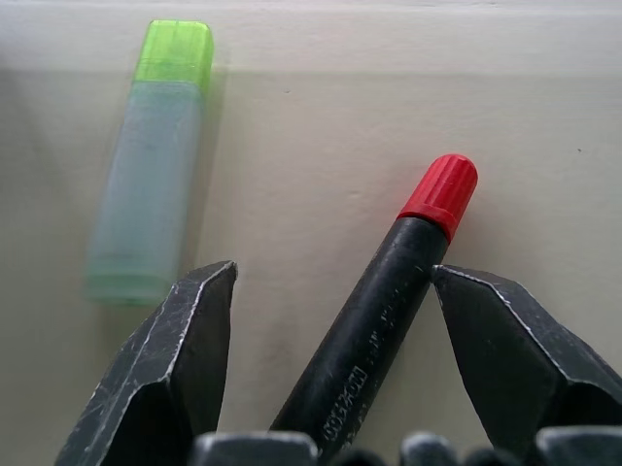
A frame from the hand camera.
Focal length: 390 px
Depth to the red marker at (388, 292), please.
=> 0.106 metres
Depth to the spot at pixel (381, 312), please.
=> 0.103 metres
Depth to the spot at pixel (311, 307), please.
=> 0.117 metres
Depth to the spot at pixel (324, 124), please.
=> 0.150 metres
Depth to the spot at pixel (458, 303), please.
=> 0.091 metres
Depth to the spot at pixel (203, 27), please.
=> 0.150 metres
